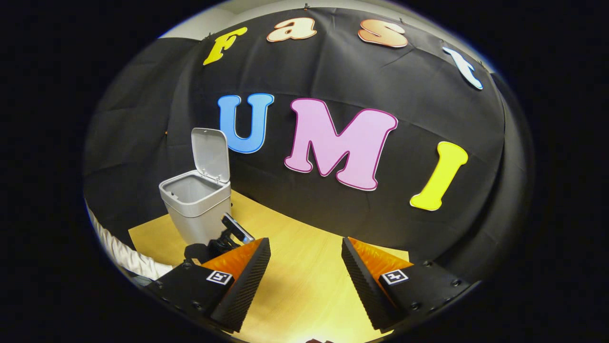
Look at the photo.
[request] Along the viewing direction, how far away is pixel (312, 290)?
a: 67.5 cm
b: 39.6 cm
c: 115.2 cm
d: 23.2 cm
[reply] b
[request] Tell me if pixel (283, 112) is farther away than the bin at (195, 212).
a: No
b: Yes
[reply] b
[request] Pixel (403, 224) — depth?
a: 97.0 cm
b: 52.6 cm
c: 178.8 cm
d: 28.5 cm
[reply] b
[request] What distance separates pixel (301, 283) from the camera?
a: 42.7 cm
b: 28.3 cm
c: 18.8 cm
[reply] a
[request] What's the range from the camera to pixel (298, 79)?
a: 44.8 cm
b: 93.5 cm
[reply] a
[request] Say how far the bin at (195, 212) is from pixel (283, 112).
a: 96.0 cm
b: 49.1 cm
c: 187.5 cm
[reply] b
[request] how far away is pixel (307, 77) from the camera in this shot
a: 43.3 cm
b: 4.3 cm
c: 9.3 cm
d: 20.1 cm
[reply] a
